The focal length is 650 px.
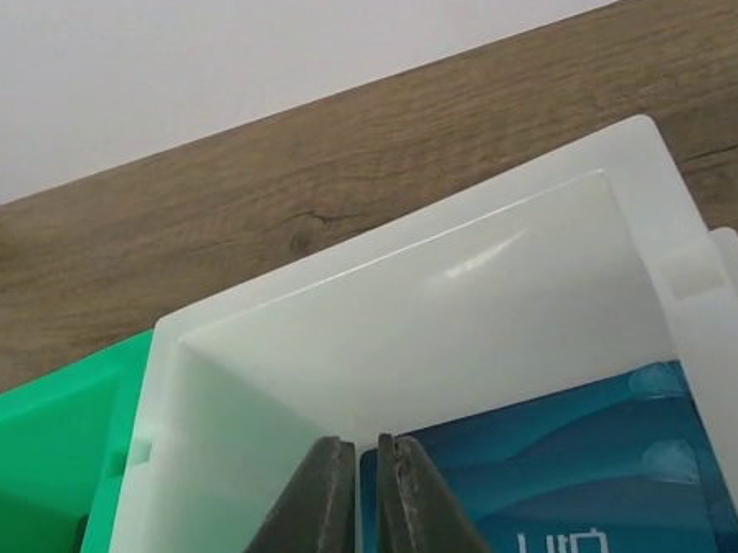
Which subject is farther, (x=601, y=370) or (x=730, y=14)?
(x=730, y=14)

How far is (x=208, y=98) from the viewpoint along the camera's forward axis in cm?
35.3

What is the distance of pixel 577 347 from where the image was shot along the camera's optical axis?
0.503ft

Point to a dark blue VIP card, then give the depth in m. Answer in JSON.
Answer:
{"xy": [606, 509], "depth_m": 0.147}

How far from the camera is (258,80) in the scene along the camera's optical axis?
13.09 inches

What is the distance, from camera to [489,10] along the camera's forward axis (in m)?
0.27

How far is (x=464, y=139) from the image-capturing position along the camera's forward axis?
255mm

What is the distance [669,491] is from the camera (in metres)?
0.14

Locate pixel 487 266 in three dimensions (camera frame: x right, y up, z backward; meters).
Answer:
(0.024, 0.002, -0.132)

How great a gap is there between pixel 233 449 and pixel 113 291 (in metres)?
0.23

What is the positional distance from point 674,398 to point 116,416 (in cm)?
13.0

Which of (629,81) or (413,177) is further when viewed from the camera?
(413,177)

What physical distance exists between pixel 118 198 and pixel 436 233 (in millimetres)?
330

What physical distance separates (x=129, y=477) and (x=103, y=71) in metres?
0.28

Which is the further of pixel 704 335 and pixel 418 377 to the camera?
pixel 418 377

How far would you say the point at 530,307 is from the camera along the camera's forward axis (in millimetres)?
142

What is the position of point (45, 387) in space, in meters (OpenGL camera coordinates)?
(-0.090, -0.031, -0.178)

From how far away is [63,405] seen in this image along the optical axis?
17.6 centimetres
